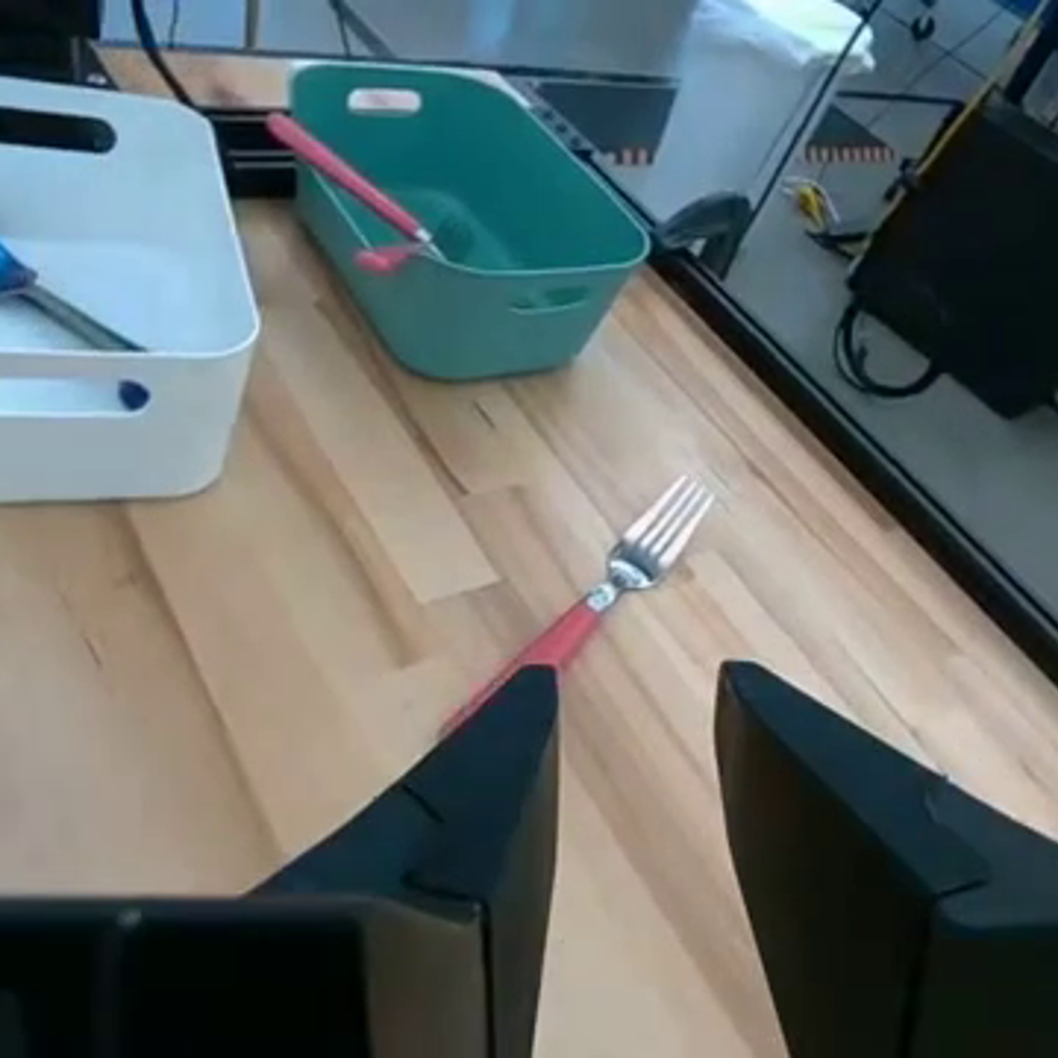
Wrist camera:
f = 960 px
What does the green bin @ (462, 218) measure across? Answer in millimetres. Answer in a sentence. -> The physical width of the green bin @ (462, 218) comes out to 226 millimetres.
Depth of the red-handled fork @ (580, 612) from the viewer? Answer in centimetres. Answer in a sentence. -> From where the picture was taken, the red-handled fork @ (580, 612) is about 41.7 centimetres away.
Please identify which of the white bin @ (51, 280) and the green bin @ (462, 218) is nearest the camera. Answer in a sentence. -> In the comparison between the white bin @ (51, 280) and the green bin @ (462, 218), the closer to the camera is the white bin.
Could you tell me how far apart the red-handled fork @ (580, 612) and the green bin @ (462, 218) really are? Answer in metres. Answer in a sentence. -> The red-handled fork @ (580, 612) and the green bin @ (462, 218) sit about 0.321 metres from each other.
